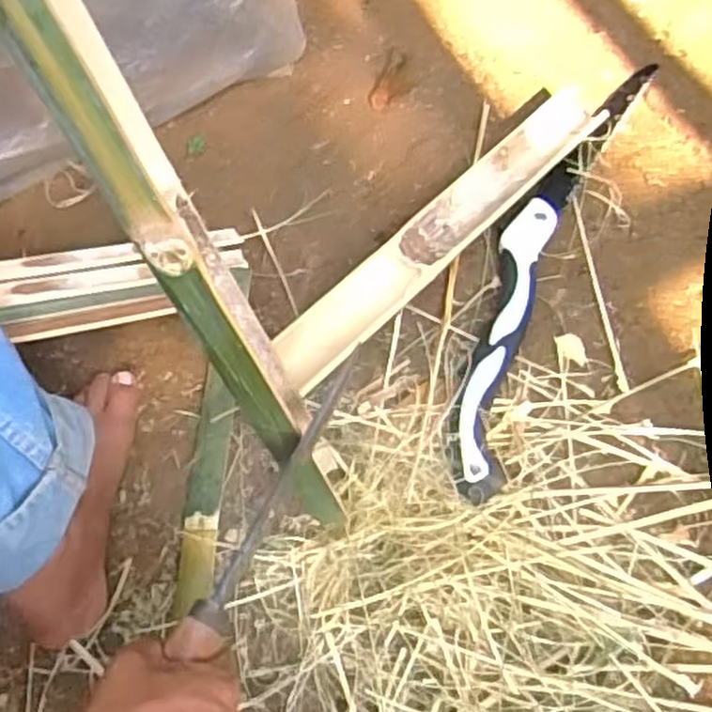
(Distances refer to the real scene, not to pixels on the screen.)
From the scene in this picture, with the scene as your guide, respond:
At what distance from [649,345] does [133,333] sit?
0.499 metres

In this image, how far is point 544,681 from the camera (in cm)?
56.4

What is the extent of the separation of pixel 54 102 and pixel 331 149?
0.534 meters

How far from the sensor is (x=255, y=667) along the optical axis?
58.2cm

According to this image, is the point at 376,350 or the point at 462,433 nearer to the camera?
the point at 462,433

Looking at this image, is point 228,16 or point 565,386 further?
point 228,16

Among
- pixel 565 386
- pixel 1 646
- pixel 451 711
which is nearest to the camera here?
pixel 451 711

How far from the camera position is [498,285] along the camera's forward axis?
0.758 meters

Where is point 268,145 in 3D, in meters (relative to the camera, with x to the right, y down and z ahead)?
(-0.100, -0.241, 0.857)

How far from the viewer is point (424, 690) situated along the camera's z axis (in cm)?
56.1

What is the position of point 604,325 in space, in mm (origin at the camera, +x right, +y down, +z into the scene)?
(242, -30, 730)

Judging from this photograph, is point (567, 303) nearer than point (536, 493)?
No

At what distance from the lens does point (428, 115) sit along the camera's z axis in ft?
2.888

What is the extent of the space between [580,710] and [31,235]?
0.691 meters

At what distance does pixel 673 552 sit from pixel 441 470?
0.202 meters

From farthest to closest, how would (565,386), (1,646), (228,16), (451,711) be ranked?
(228,16) > (565,386) > (1,646) > (451,711)

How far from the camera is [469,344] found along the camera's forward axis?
2.357 feet

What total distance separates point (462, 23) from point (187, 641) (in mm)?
846

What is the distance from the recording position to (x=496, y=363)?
0.684m

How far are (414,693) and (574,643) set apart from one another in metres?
0.129

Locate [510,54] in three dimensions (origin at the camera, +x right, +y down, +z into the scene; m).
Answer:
(0.196, -0.381, 0.949)

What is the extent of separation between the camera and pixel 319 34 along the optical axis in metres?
0.961

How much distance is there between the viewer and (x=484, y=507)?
2.062ft
